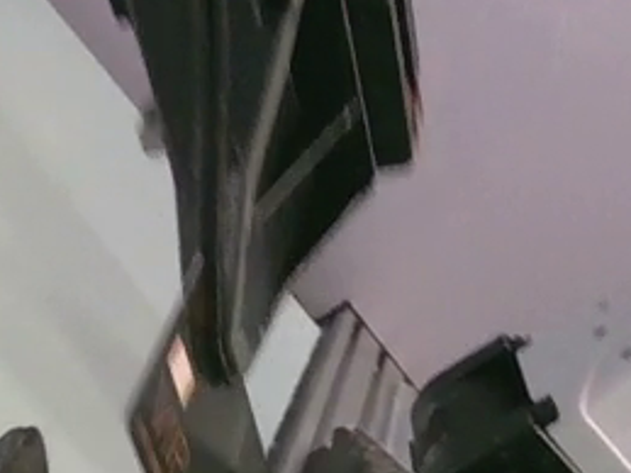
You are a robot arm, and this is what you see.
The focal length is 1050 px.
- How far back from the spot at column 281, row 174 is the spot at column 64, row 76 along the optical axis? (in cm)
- 39.3 centimetres.
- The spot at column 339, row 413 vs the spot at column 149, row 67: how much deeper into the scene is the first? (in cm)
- Estimated 42.7 centimetres.
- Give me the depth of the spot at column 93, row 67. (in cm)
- I'd say 69.6 centimetres.
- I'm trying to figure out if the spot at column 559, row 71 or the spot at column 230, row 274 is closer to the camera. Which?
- Looks like the spot at column 230, row 274.
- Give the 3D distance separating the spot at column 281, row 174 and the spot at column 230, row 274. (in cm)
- ~3.5 centimetres
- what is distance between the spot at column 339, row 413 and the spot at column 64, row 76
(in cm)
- I get 27.3 centimetres.
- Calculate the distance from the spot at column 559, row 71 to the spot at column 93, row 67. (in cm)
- Just about 31.0 centimetres.
